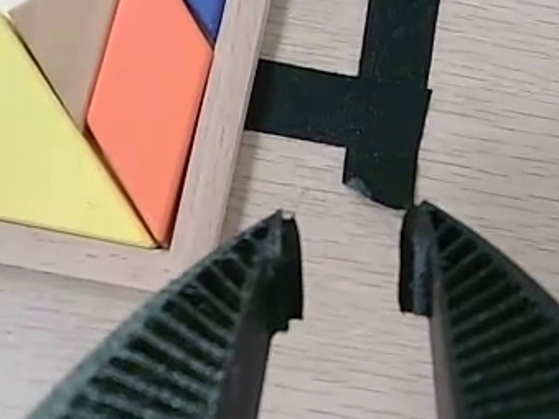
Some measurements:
Give the depth of the spot at (109, 271) relative to the camera.
(A) 19 cm
(B) 9 cm
Answer: (A)
Give me the range from the camera to the small tan triangle at pixel (73, 22).
(A) 36 cm
(B) 19 cm
(C) 10 cm
Answer: (B)
Estimate the true distance between the small tan triangle at pixel (73, 22) and the spot at (376, 157).
(A) 4 cm
(B) 2 cm
(C) 8 cm
(D) 1 cm
Answer: (C)
Give me the range from the camera to the spot at (183, 55).
(A) 37 cm
(B) 19 cm
(C) 74 cm
(D) 148 cm
Answer: (B)
